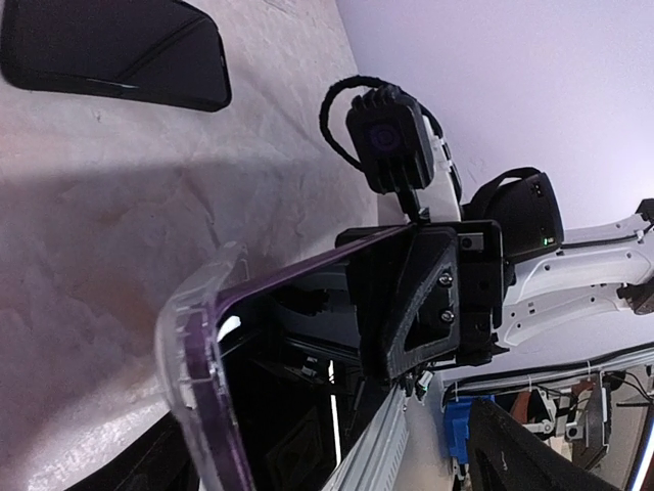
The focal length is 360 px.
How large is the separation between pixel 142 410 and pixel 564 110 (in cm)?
75.9

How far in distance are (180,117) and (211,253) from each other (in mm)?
81

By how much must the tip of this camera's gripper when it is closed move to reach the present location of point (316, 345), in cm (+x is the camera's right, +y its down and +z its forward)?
(-0.5, -2.3, 0.3)

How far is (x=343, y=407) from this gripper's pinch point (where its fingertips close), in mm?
16

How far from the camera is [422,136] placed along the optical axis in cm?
16.9

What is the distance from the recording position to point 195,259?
18.4cm

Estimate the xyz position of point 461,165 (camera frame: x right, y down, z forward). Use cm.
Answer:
(26.0, -15.8, 66.2)

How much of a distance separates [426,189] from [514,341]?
1.272 ft

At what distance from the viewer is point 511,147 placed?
24.29 inches

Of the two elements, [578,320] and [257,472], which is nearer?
[257,472]

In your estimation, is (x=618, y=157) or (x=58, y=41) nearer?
(x=58, y=41)

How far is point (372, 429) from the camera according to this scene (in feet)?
1.173

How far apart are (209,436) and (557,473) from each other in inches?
2.79

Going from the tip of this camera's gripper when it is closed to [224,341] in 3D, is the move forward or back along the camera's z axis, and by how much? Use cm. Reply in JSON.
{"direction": "back", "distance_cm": 2.9}

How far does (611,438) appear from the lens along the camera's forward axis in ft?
1.675

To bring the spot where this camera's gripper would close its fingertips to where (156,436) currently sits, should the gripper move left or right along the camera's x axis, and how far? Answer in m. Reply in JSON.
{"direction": "left", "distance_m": 0.043}

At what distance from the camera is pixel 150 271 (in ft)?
0.508

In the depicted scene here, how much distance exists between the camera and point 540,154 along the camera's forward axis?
0.600m

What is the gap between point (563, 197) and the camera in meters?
0.603

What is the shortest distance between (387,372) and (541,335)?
0.724 meters

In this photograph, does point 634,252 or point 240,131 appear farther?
point 634,252

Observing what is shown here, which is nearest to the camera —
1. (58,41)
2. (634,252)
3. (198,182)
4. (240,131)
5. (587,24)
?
(58,41)

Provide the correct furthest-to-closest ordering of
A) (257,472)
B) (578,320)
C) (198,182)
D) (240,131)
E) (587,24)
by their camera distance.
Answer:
(578,320) → (587,24) → (240,131) → (198,182) → (257,472)

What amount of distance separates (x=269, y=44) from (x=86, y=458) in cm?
34.3

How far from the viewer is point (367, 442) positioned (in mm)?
339

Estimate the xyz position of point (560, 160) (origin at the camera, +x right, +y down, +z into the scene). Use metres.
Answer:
(0.450, -0.166, 0.586)

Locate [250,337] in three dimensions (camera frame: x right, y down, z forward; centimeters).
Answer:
(-1.6, 1.9, 7.3)
